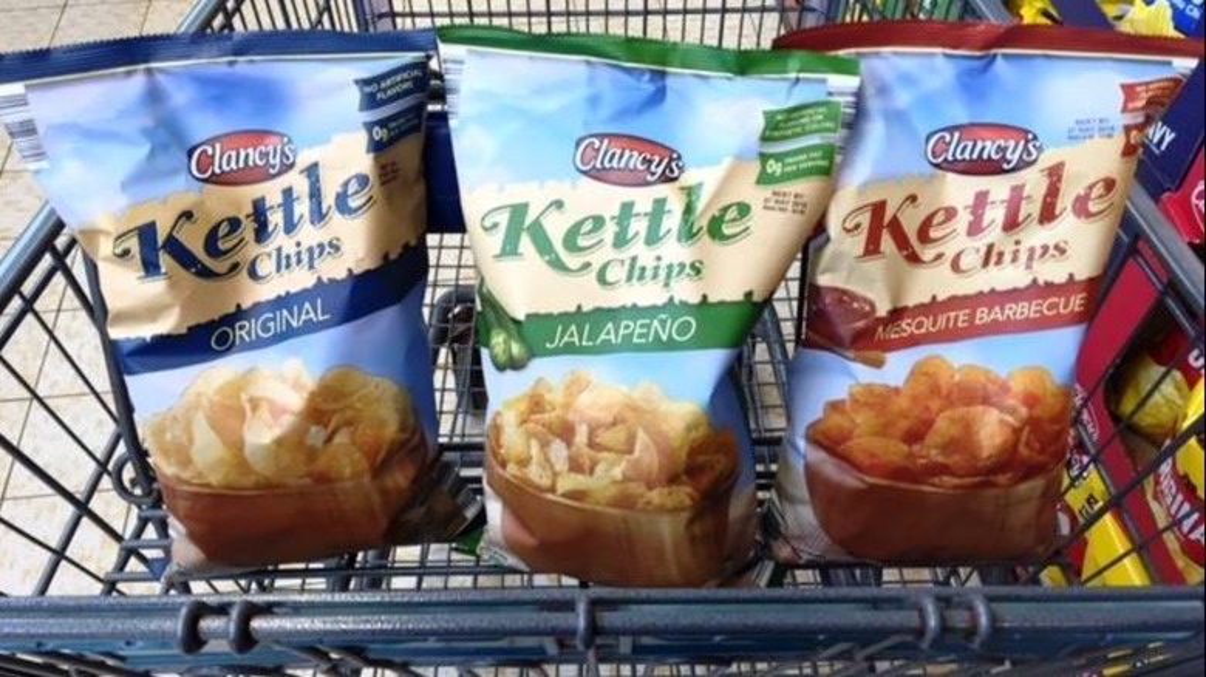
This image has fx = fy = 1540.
What's the camera depth reading for the crinkled plastic packaging at (631, 283)? Answer in a sentence. Answer: The z-distance from the camera to the crinkled plastic packaging at (631, 283) is 86.6 cm.
For the log: distance between the crinkled plastic packaging at (631, 283) and the spot at pixel (974, 291)? Answer in a sentence. Answer: Measured point to point, the crinkled plastic packaging at (631, 283) and the spot at pixel (974, 291) are 19.7 cm apart.
distance camera the red snack package at (960, 282)
Answer in a sentence. Answer: Measured from the camera, the red snack package at (960, 282) is 87.9 cm away.
Based on this photo, what's the distance between the red snack package at (960, 282) and the spot at pixel (764, 156)? Answer in a sentence. Answer: Measured point to point, the red snack package at (960, 282) and the spot at pixel (764, 156) are 13.7 cm apart.
From the camera, how far is the spot at pixel (764, 156)? Answer in a sentence. Answer: As far as I can tell, the spot at pixel (764, 156) is 85.1 cm from the camera.
Where along the depth axis is the spot at pixel (974, 291), counting from the camera? Answer in a sentence. Answer: The camera sees the spot at pixel (974, 291) at a depth of 88.1 cm.
From the camera, how far is the spot at pixel (545, 110)? Answer in a sentence. Answer: From the viewpoint of this photo, the spot at pixel (545, 110) is 85.4 cm away.
